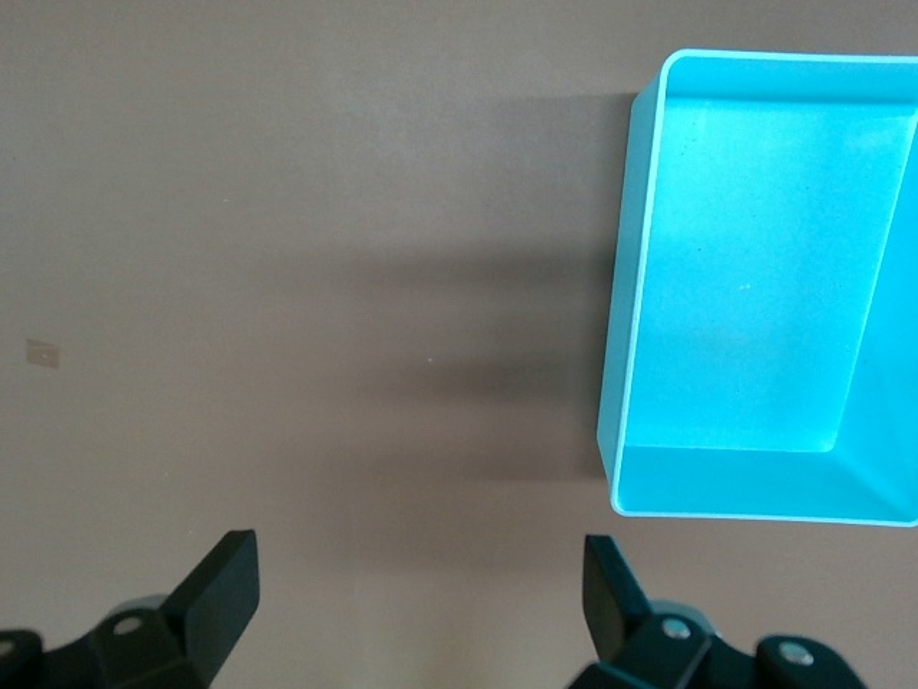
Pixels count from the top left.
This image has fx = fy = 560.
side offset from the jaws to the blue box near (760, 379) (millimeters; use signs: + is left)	-280
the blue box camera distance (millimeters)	492
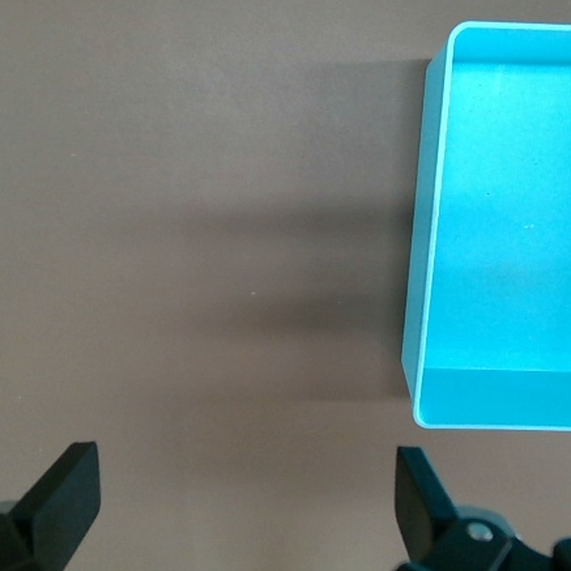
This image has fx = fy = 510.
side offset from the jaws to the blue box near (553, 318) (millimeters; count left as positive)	-286
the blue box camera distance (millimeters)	510
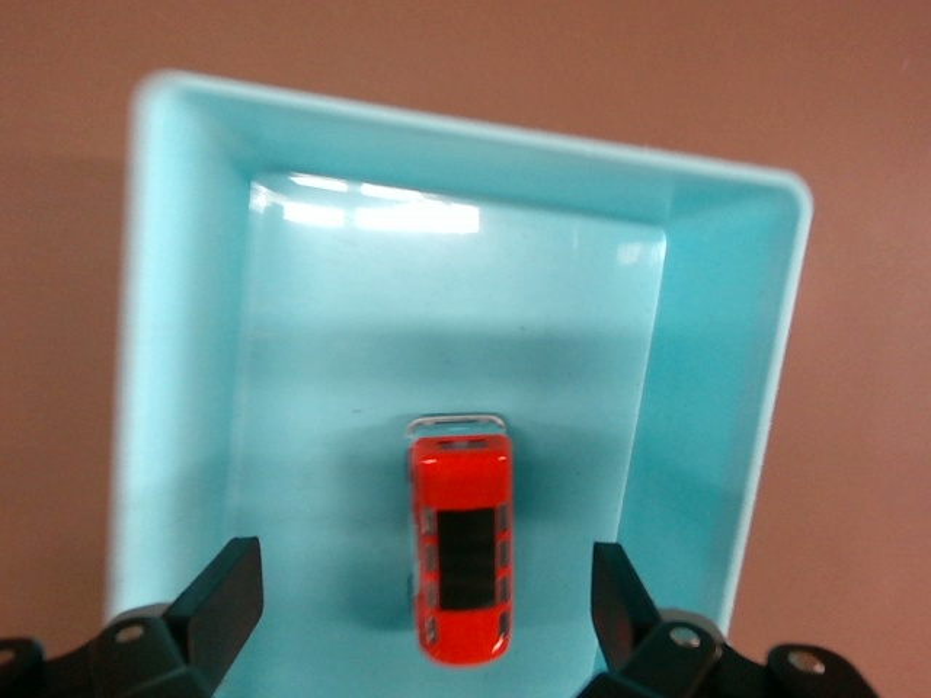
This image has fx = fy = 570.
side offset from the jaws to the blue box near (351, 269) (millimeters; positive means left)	50
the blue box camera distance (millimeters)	295
